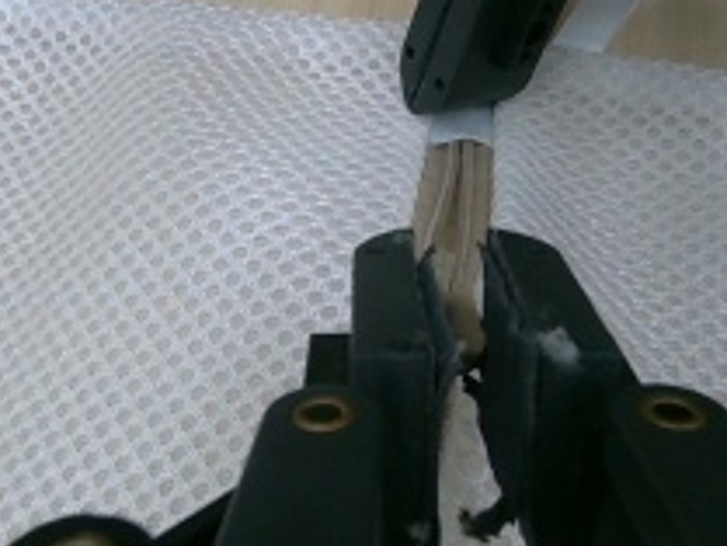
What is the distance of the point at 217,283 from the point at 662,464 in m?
0.104

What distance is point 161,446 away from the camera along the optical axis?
139mm

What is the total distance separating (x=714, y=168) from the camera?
14.9 centimetres

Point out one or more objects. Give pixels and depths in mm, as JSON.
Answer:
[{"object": "beige zipper", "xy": [453, 196], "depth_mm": 155}]

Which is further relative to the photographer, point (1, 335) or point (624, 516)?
point (1, 335)

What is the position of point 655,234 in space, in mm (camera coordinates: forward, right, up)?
(147, 58, 8)

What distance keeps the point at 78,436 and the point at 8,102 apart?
7.8 cm

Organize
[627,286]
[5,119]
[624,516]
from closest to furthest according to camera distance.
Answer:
[624,516], [627,286], [5,119]

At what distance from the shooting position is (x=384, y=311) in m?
0.080

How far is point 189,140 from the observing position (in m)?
0.162

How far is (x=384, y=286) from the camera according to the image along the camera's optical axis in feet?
0.273

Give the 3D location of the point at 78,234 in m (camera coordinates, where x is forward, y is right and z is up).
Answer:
(0.156, -0.058, 0.008)

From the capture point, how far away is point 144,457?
0.456 ft

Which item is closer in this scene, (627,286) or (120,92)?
(627,286)

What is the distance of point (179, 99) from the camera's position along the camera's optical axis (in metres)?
0.167

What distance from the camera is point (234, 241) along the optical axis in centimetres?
15.3

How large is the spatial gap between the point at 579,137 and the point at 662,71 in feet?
0.076

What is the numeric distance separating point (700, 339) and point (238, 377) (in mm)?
85
